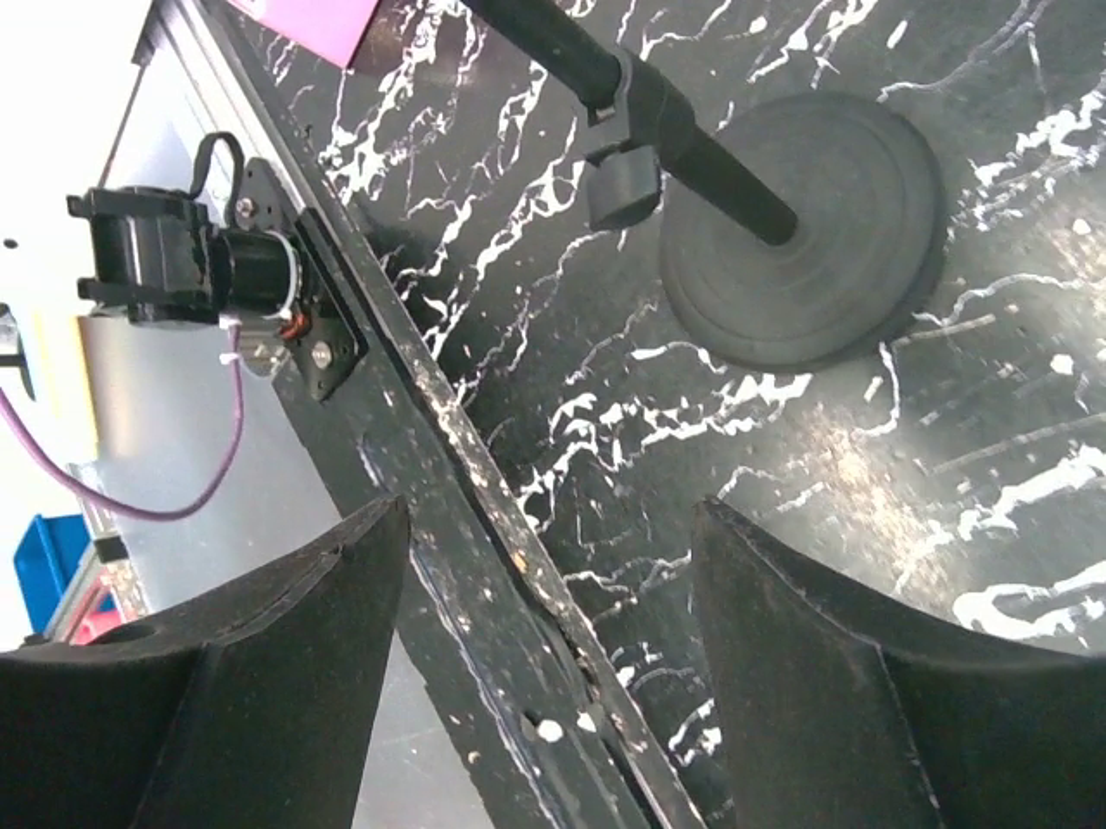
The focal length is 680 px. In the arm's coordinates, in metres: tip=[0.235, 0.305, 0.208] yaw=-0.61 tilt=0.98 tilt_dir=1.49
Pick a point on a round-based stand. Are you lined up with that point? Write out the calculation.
Round-based stand: at (807, 303)
Where the gripper would land if it went straight down: (806, 443)
Error right in the image ~ 0.007 m
Error up in the image ~ 0.060 m
Image right, in the arm's axes = (cos(yaw), sin(yaw)) = (cos(-0.61), sin(-0.61)) = (0.820, -0.573)
Image up, in the arm's axes = (-sin(yaw), cos(yaw)) = (0.573, 0.820)
Move = error right * image right + error up * image up = 0.007 * (0.820, -0.573) + 0.060 * (0.573, 0.820) = (0.040, 0.045) m
Target = tip + move = (0.235, 0.305) + (0.040, 0.045) = (0.275, 0.350) m
Length of the move = sqrt(0.040**2 + 0.045**2) = 0.060 m
Lined up (within 0.02 m)? 0.060 >= 0.02, so no
